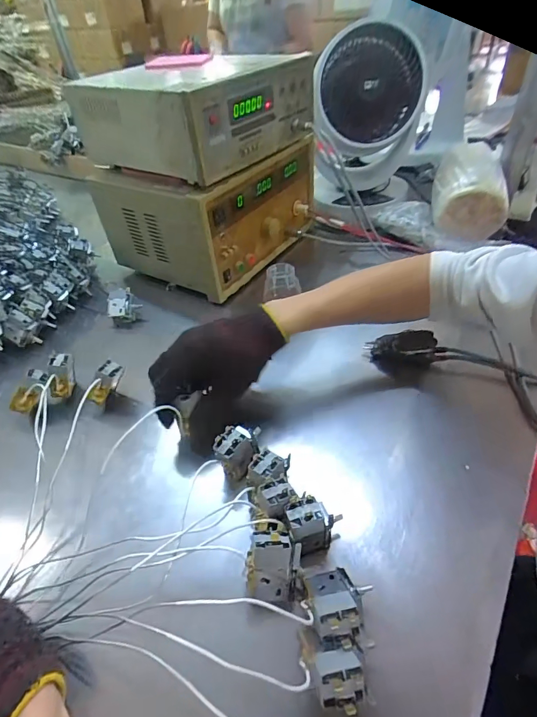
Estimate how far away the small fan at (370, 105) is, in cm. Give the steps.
Edge pixels: (368, 17), (368, 191)
Actual size ≈ 32.7 cm
Apparent size = 191 - 17 = 174 px
Focal length ≈ 400 px
Distance = focal length · actual size / apparent size = 400 · 32.7 / 174 = 75.2 cm
